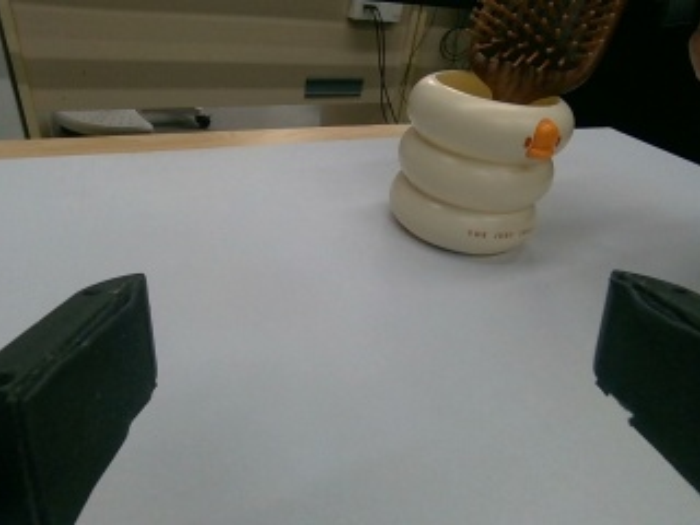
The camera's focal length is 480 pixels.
Operator: How much larger is the depth of the spot at pixel <82, 127> than that of the spot at pixel <228, 394>?
A: 1.48 m B: 2.83 m C: 0.77 m
Robot: A
Operator: distance camera the spot at pixel <523, 173>
A: 0.54 m B: 0.29 m C: 1.85 m D: 1.00 m
Robot: B
Operator: Let me know the depth of the spot at pixel <95, 88>.
A: 1.24 m B: 1.96 m C: 4.86 m D: 3.08 m
Robot: A
Operator: Camera-to-spot at pixel <90, 64> range?
A: 0.64 m B: 1.20 m
Robot: B
Operator: Can you tell me which is farther away, the spot at pixel <305, 121> or the spot at pixel <491, 84>?
A: the spot at pixel <305, 121> B: the spot at pixel <491, 84>
Robot: A
